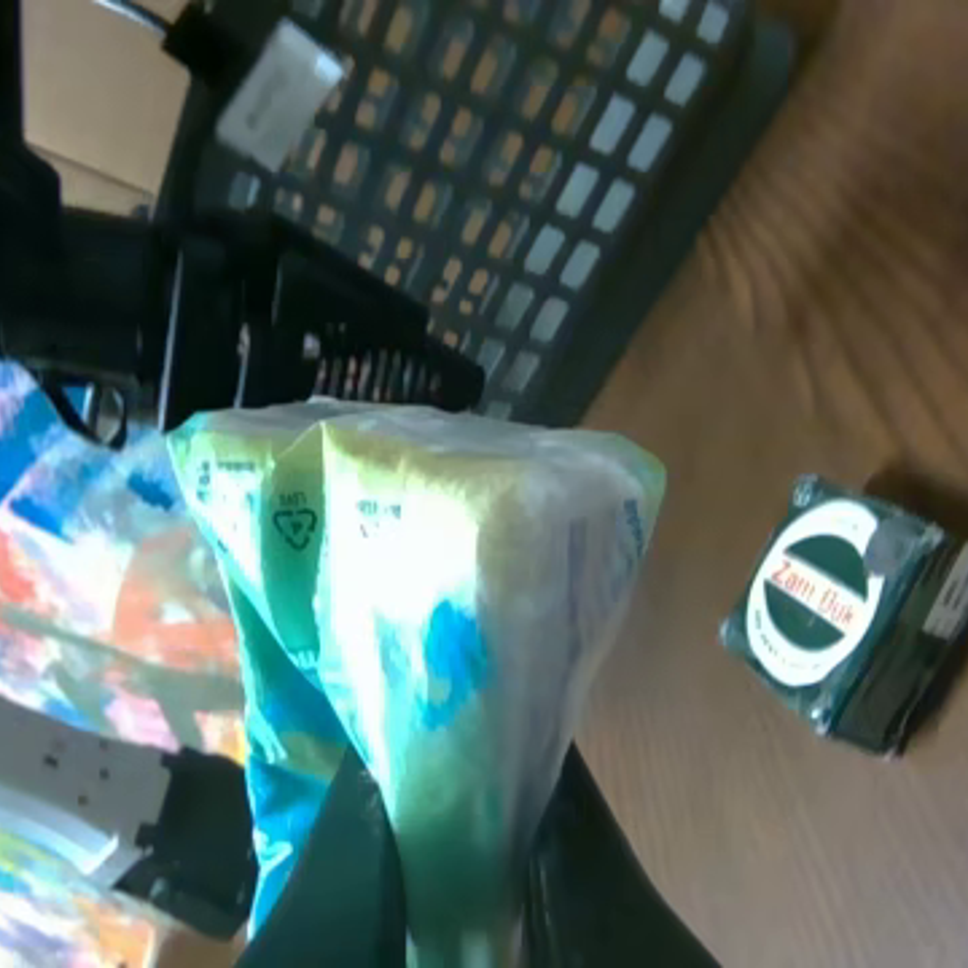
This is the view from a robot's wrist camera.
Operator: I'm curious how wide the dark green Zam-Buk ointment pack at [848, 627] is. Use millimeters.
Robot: Approximately 61 millimeters.
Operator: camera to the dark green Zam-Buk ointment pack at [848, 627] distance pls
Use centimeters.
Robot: Approximately 23.6 centimeters.
